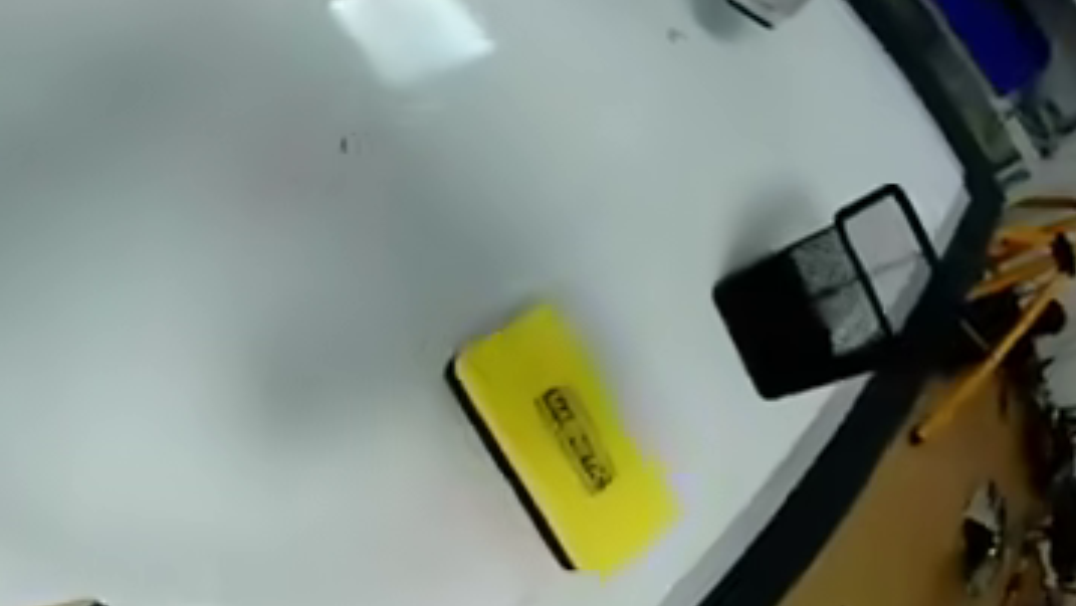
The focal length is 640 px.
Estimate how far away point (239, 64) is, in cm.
27.7
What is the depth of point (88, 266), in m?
0.233
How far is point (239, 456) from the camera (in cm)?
23.5
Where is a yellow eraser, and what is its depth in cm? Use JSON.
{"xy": [538, 402], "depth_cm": 25.2}
